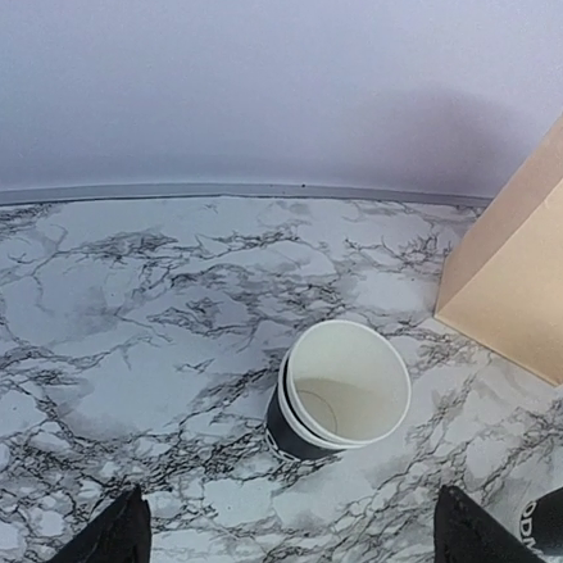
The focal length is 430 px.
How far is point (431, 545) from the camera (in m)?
0.340
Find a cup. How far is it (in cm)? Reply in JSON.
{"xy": [340, 396], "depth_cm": 35.3}
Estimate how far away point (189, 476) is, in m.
0.328
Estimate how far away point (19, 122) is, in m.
0.381
